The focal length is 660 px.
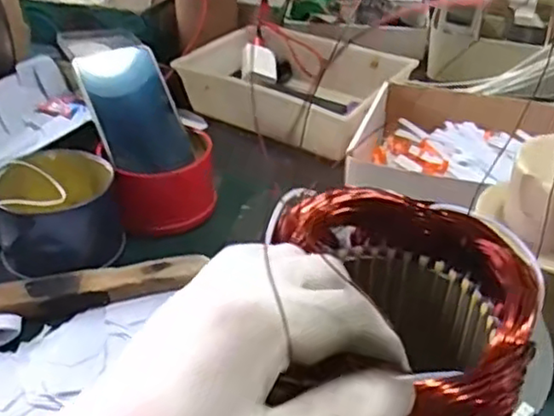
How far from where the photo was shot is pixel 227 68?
0.857 meters

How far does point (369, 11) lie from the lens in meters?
0.989

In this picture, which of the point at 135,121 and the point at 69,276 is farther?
the point at 135,121

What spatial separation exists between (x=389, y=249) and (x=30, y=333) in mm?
297

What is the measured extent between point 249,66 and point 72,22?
11.36 inches

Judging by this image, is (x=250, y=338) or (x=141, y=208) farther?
(x=141, y=208)

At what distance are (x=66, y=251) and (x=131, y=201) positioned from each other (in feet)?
0.226

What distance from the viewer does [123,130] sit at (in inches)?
24.90

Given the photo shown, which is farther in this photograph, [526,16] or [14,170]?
[526,16]

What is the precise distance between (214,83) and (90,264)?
0.310 meters

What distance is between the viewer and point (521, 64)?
82.8cm

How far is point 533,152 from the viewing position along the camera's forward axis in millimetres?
431

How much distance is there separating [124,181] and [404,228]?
0.285 m

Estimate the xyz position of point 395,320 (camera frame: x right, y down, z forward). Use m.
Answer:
(0.067, 0.063, 0.365)

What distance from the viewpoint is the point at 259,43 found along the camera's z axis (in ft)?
2.877

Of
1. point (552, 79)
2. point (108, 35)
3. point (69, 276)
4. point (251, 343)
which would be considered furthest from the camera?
point (108, 35)

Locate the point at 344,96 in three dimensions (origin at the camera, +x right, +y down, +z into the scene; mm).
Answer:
(84, -138, 815)

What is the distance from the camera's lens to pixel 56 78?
76.1 centimetres

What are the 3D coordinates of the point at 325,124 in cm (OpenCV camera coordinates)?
(5.3, -9.1, 71.5)

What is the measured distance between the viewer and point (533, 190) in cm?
41.6

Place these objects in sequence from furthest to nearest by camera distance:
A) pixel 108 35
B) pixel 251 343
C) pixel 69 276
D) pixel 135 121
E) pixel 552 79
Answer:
1. pixel 108 35
2. pixel 552 79
3. pixel 135 121
4. pixel 69 276
5. pixel 251 343

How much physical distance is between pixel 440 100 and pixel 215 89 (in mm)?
265

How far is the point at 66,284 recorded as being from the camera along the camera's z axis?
0.528 metres
